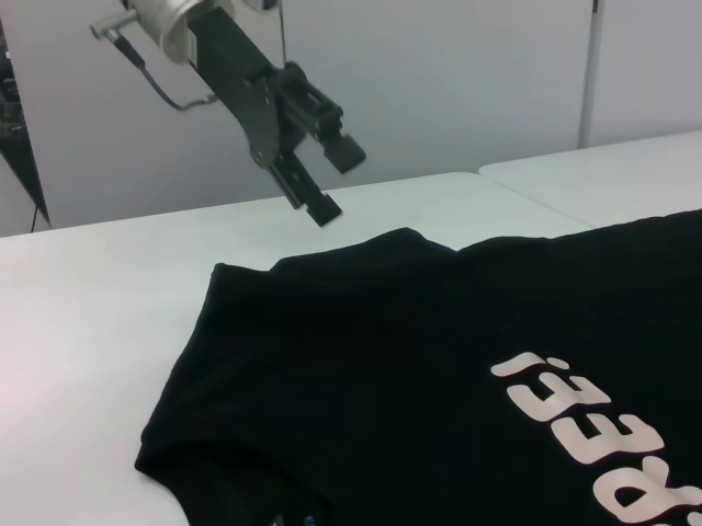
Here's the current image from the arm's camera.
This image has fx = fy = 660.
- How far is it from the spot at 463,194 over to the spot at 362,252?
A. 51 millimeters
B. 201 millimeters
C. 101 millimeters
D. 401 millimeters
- B
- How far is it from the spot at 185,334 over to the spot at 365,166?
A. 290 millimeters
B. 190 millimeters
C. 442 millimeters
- C
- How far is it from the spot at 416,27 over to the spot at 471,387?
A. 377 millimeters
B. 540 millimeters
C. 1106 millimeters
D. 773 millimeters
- B
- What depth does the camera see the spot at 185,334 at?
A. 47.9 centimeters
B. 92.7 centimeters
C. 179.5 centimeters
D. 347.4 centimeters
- A
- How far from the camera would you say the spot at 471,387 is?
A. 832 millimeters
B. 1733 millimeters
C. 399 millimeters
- C
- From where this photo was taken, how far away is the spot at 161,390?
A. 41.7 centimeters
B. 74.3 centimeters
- A
